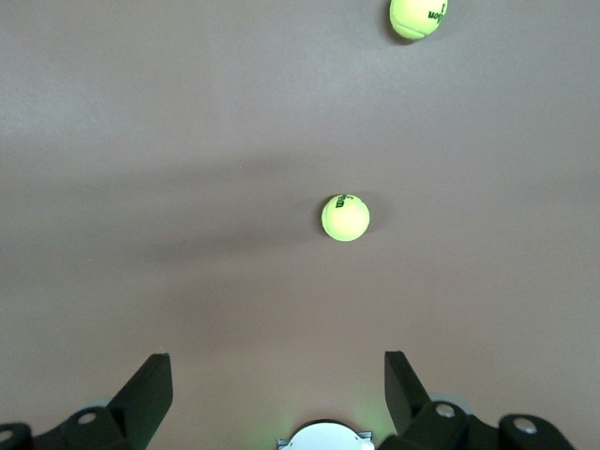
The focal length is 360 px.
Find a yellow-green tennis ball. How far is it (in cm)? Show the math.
Position in the image: (344, 217)
Opposite edges: (328, 201), (361, 234)
Size in the image = √((361 − 328)² + (234 − 201)²) = 47 px
True size ≈ 6.5 cm
Distance from the camera = focal length × true size / size in the image = 360 × 6.5 / 47 = 49.8 cm
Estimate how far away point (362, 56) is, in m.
0.487
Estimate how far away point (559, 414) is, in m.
0.692
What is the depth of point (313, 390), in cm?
67.1
